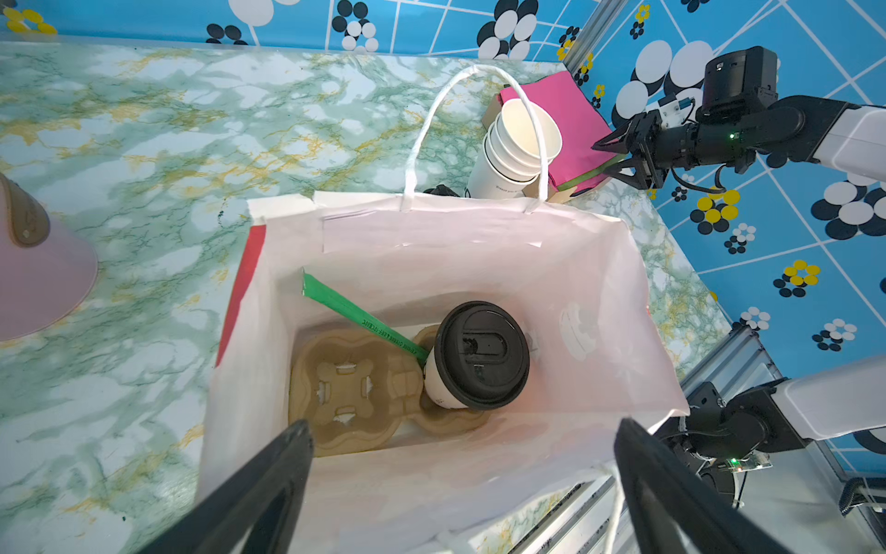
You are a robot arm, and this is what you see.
Operator: From the TCP, which is closer: the green straw at pixel (x=315, y=289) or the brown cup carrier at pixel (x=358, y=382)?
Robot: In the comparison of the green straw at pixel (x=315, y=289) and the brown cup carrier at pixel (x=358, y=382), the gripper's nearest is the green straw.
